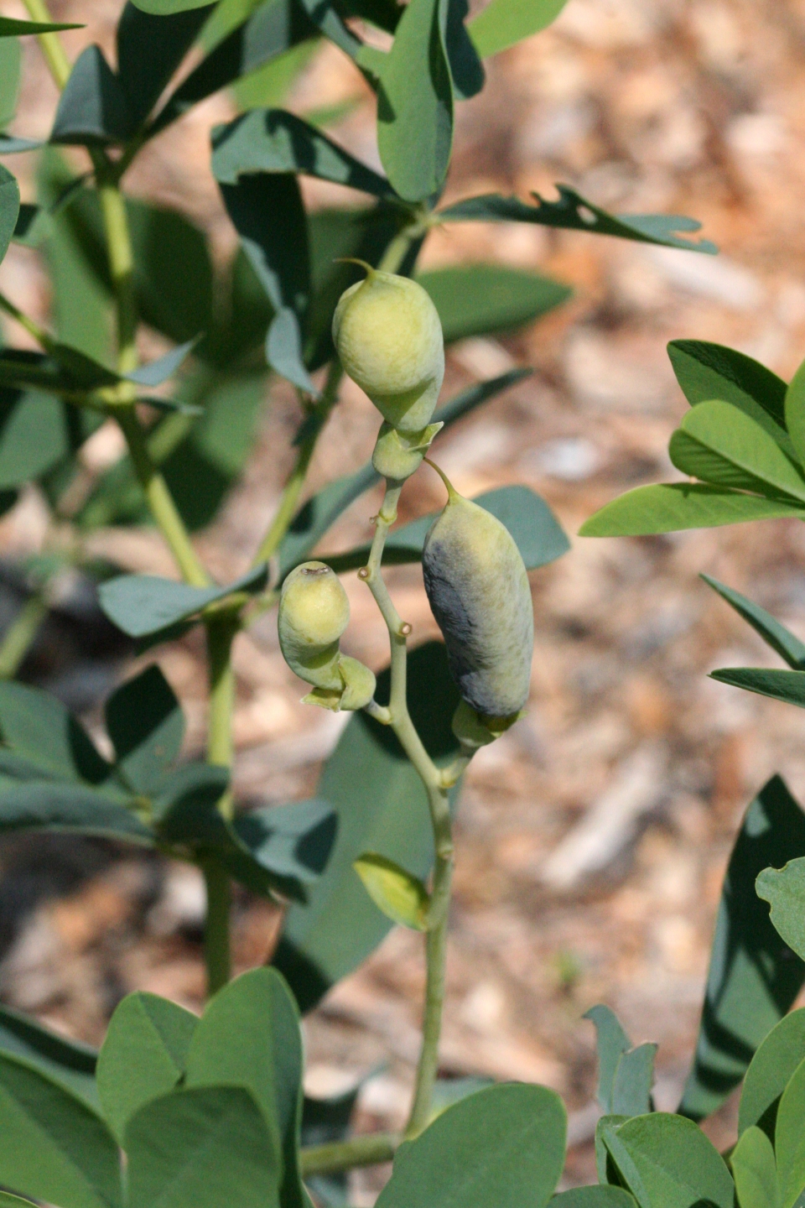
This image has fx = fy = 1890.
Query: Tell me the distance between the camera and the green seed pod located at <480, 608>. Reply in plain English.
Result: It's roughly 0.225 m from the lens.
Query: Tell me the distance between the camera and the plant stem located at <436, 820>. Reply in plain English.
Result: It's roughly 0.249 m from the lens.
Query: Tell me the distance between the camera and the green stem located at <161, 498>. Reply in plain English.
Result: It's roughly 0.328 m from the lens.
Query: Tell me the distance between the camera and the spot at pixel <329, 962>. Reply in plain English.
Result: It's roughly 0.347 m from the lens.
Query: Tell me the distance between the camera and the spot at pixel <464, 542>. Reply in plain English.
Result: It's roughly 0.221 m from the lens.
